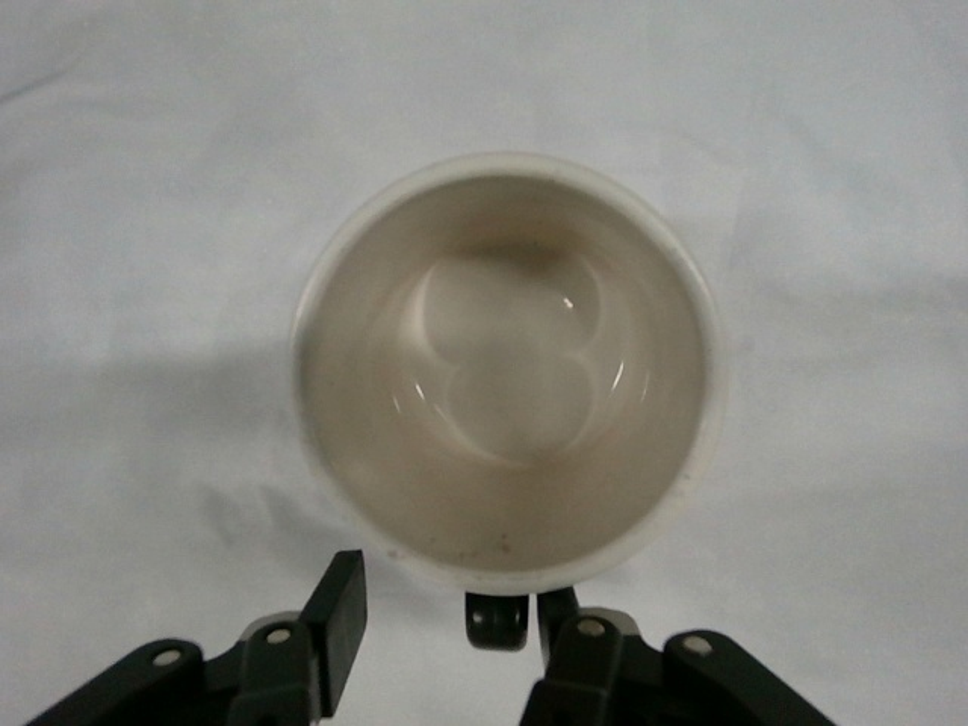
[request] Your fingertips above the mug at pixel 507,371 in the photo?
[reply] No.
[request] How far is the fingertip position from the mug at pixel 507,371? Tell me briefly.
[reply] I estimate 0.068 m.
